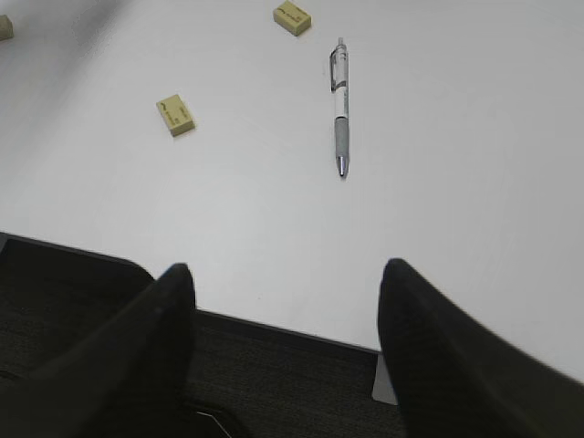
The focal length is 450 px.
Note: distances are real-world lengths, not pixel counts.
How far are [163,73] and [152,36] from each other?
48 mm

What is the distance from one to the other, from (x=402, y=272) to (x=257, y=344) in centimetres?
96.4

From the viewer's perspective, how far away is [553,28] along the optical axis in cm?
43.1

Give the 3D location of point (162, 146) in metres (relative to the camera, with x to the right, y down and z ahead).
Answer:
(-0.113, -0.048, 0.387)

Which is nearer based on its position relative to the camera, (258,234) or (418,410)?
(418,410)

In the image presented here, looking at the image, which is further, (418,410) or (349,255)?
(349,255)

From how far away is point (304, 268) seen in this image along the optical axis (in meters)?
0.339

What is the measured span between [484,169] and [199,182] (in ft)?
0.773

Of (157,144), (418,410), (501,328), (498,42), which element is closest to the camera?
(418,410)

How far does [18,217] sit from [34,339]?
81.9cm

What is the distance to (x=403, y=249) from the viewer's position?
34.3cm

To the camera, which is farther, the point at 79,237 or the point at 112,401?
the point at 79,237

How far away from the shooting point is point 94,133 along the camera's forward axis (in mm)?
393

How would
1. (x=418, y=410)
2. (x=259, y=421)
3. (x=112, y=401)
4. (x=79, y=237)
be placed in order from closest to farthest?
(x=112, y=401) → (x=418, y=410) → (x=79, y=237) → (x=259, y=421)

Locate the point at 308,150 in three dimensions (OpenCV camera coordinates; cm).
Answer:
(1.3, -4.5, 38.2)

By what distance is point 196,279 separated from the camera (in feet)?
1.107

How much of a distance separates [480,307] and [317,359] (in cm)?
73.7

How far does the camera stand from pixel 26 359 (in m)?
1.011

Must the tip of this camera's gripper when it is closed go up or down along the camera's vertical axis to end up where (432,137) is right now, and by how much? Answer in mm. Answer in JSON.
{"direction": "up", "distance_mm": 81}

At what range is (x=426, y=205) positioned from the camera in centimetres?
35.8

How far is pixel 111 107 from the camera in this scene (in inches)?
15.92

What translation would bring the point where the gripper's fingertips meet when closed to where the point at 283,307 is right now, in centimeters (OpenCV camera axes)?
(-0.7, 5.1, 20.6)

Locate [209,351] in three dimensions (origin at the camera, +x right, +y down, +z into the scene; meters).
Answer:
(-0.191, 0.337, 1.014)

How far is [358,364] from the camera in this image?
3.269 feet

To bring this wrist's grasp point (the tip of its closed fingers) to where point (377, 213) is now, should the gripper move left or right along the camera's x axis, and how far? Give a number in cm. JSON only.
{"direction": "right", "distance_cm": 6.7}

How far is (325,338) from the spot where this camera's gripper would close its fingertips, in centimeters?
21.1

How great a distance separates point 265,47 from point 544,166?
0.877 feet
